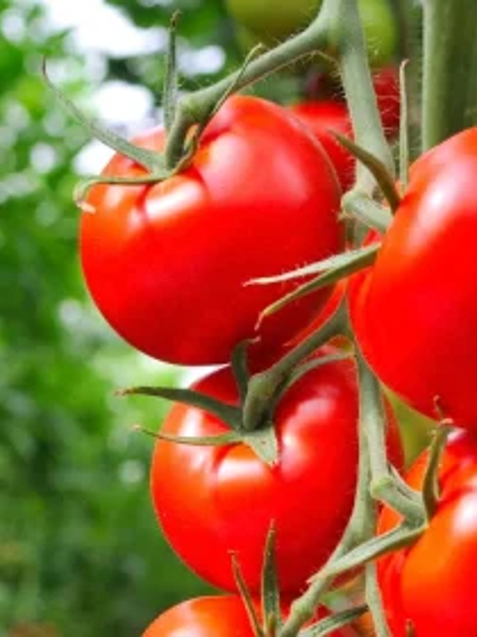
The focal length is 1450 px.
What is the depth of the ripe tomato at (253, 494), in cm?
48.9
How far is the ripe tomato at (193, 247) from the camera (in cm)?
50.0
